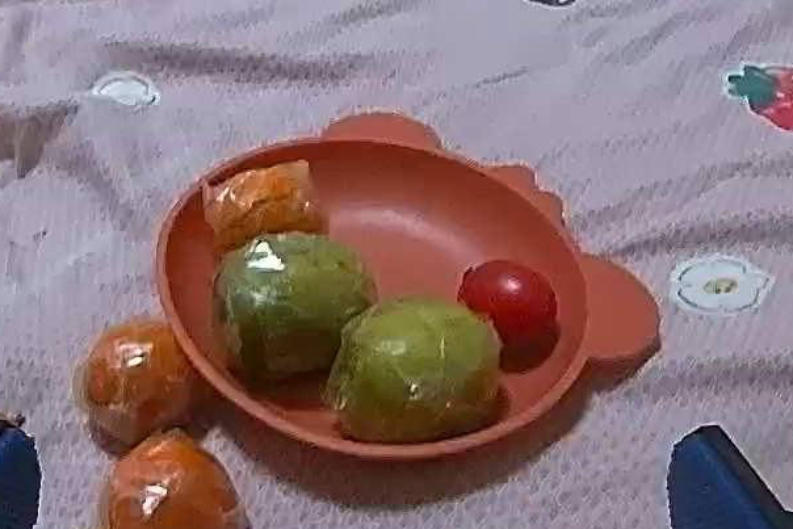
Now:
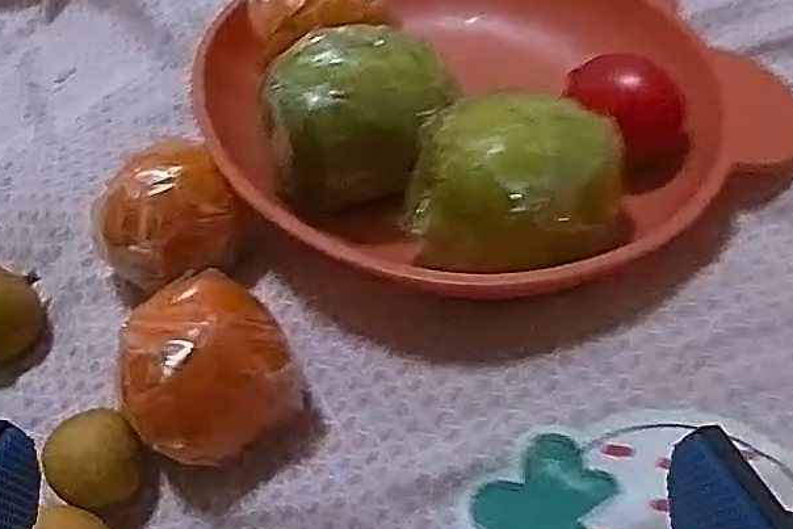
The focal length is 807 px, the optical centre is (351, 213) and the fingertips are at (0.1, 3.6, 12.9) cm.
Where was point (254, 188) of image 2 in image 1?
[207, 363]
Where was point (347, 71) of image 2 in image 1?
[286, 276]
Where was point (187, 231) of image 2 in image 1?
[155, 396]
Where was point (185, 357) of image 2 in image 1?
[161, 500]
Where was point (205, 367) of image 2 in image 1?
[177, 508]
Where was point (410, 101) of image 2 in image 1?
[335, 303]
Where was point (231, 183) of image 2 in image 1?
[189, 356]
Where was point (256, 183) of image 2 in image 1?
[209, 358]
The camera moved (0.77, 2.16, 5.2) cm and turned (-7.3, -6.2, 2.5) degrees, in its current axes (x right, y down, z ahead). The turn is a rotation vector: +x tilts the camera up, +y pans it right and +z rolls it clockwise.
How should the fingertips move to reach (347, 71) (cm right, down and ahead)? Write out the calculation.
In image 1: (286, 276)
Lens distortion: small
With the camera's turn undone = (286, 276) rotated by (7.3, 6.2, -2.5) degrees = (374, 174)
Disparity in y = 174 − 71 = 103 px
Pixels from centre = 174 − 213 = -39 px
Depth = (focal length × move down − pixels from centre × move ahead) / disparity = (807 × 2.16 − (-39) × 5.2) / 103 = (1743.12 − (-202.8)) / 103 = 1945.92 / 103 = 18.9 cm
Right of the camera = (x − centre x) × depth / focal length = (347 − 351) × 18.9 / 807 = -0.1 cm
Down from the camera = (y − centre y) × depth / focal length = (71 − 213) × 18.9 / 807 = -3.3 cm
From the fingertips = (right, down, depth) − fingertips = (-0.1, -3.3, 18.9) − (0.1, 3.6, 12.9) = (-0.2, -6.9, 6.0) cm
Would closing now pinch that exact spot? no
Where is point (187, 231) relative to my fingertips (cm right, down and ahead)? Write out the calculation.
In image 1: (155, 396)
Lens distortion: too large to triangulate
Estimated depth ≈ 18.5 cm
Right of the camera = (x − centre x) × depth / focal length = (187 − 351) × 18.5 / 807 = -3.8 cm
Down from the camera = (y − centre y) × depth / focal length = (231 − 213) × 18.5 / 807 = 0.4 cm
From the fingertips = (right, down, depth) − fingertips = (-3.8, 0.4, 18.5) − (0.1, 3.6, 12.9) = (-3.9, -3.2, 5.6) cm
Would closing now pinch that exact spot? no
